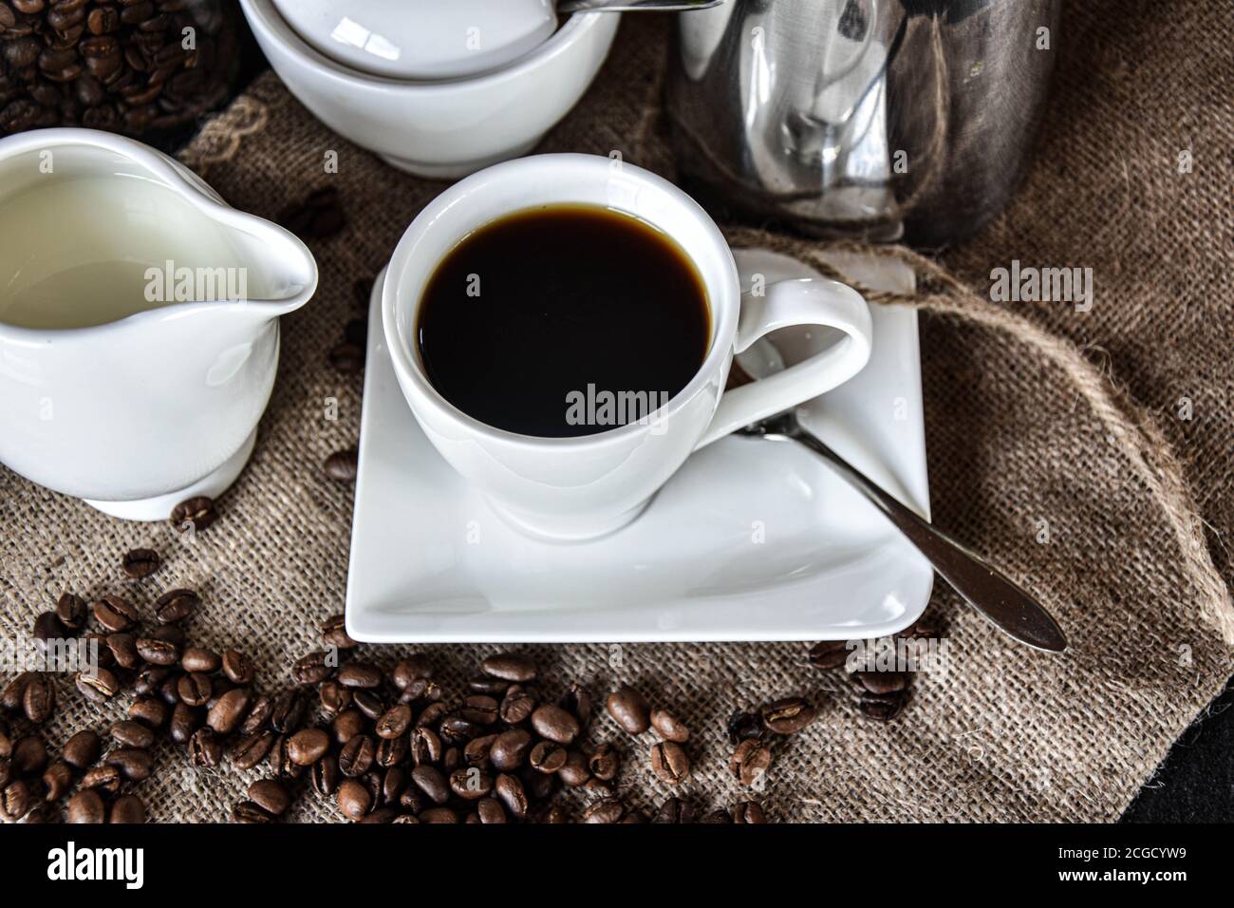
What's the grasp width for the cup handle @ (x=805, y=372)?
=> Approximately 2.9cm.
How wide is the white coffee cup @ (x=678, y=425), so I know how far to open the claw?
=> Roughly 8.3cm.
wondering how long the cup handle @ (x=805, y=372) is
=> Best guess, 5.0cm.
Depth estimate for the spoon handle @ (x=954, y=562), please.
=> 44.7cm or so.
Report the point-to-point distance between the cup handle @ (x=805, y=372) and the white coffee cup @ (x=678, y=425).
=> Looks like 4.2cm.
